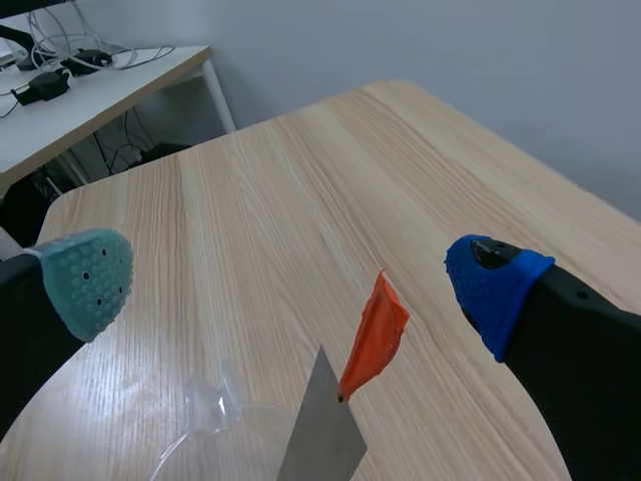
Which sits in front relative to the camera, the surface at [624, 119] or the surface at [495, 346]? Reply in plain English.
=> That would be the surface at [495, 346].
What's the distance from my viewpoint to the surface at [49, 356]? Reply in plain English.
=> The surface at [49, 356] sits about 8.4 centimeters away.
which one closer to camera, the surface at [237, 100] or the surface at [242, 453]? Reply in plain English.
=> the surface at [242, 453]
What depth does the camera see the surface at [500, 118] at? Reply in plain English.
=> That's 79.1 centimeters.
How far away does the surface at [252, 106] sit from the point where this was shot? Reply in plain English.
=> It's about 105.8 centimeters away.
